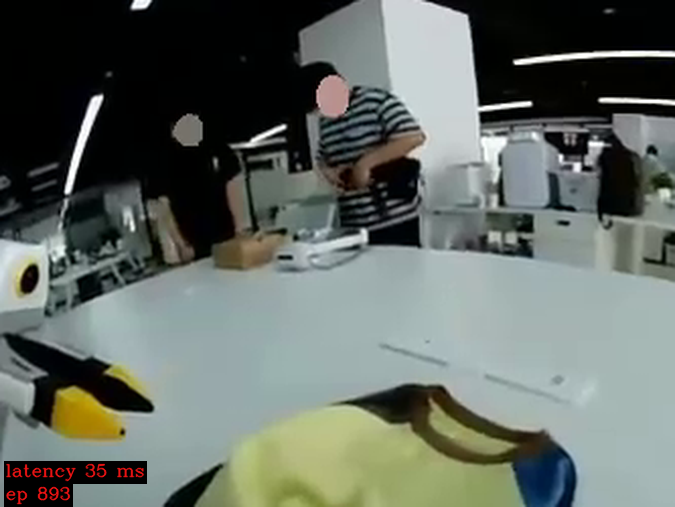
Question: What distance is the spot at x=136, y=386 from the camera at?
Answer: 0.272 m

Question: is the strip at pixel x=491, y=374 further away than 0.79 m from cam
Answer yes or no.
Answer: No

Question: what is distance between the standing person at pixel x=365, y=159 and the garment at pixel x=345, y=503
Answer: 1.493 m

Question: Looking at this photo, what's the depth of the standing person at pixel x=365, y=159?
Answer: 1.660 m

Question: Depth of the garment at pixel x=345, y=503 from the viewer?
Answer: 0.278 m

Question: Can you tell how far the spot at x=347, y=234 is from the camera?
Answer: 1.344 m

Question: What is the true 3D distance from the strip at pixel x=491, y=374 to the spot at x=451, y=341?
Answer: 0.115 m

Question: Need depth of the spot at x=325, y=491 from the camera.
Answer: 0.282 m

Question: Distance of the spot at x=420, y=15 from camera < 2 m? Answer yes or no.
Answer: No

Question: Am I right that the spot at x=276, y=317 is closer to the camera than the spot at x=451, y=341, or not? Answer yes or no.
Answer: No

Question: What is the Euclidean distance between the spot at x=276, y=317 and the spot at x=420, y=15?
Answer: 3.092 m

